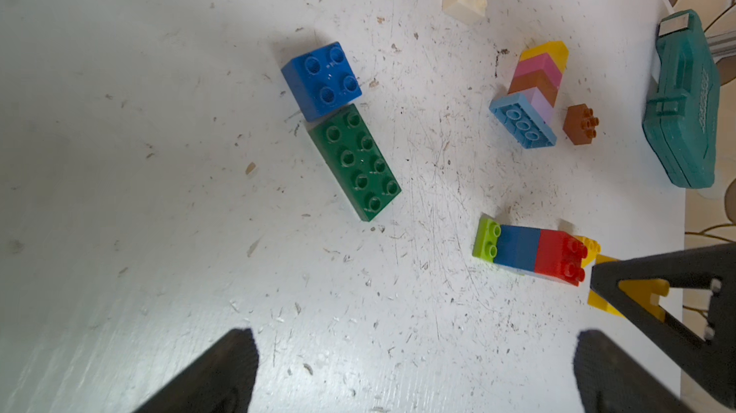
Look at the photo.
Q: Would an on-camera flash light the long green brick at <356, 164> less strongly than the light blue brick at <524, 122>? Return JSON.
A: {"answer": "no"}
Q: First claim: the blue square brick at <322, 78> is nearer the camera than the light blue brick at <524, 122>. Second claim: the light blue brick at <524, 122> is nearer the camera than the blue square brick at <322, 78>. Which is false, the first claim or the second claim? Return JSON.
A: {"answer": "the second claim"}
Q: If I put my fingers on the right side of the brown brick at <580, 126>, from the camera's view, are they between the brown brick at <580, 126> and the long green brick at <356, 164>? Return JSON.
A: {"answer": "no"}
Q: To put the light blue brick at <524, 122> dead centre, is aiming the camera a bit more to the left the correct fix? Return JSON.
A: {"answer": "no"}
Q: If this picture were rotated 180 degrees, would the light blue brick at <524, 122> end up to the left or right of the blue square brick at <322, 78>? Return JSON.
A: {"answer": "left"}
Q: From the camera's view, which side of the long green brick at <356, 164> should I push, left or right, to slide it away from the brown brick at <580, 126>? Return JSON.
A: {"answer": "right"}
